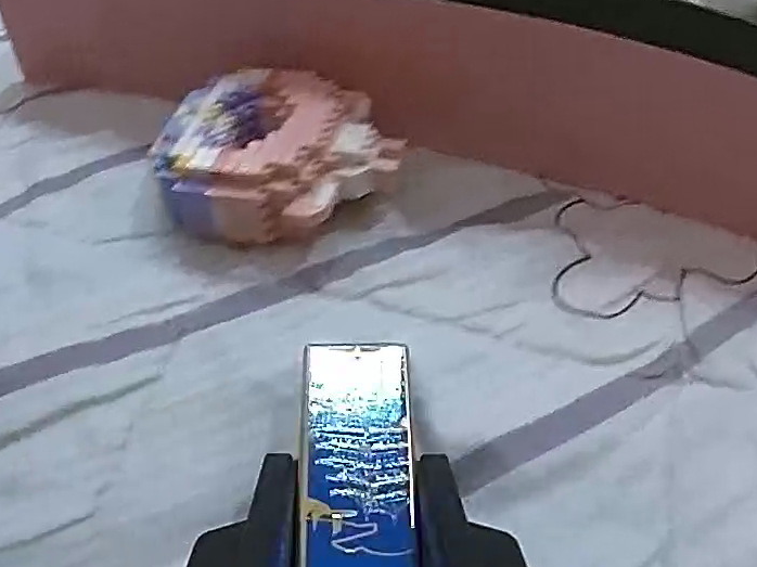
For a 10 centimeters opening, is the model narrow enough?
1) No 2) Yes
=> 2) Yes
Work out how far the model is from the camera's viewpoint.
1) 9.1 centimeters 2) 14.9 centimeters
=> 2) 14.9 centimeters
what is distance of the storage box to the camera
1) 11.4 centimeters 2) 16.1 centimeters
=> 2) 16.1 centimeters
